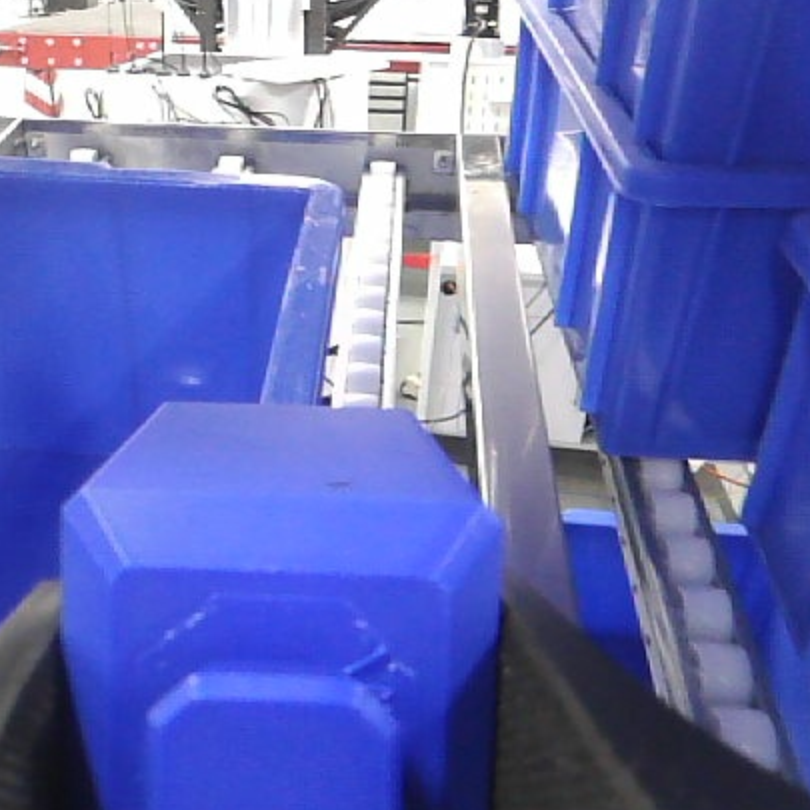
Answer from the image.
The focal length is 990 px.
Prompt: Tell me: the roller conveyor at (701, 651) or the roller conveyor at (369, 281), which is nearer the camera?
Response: The roller conveyor at (701, 651)

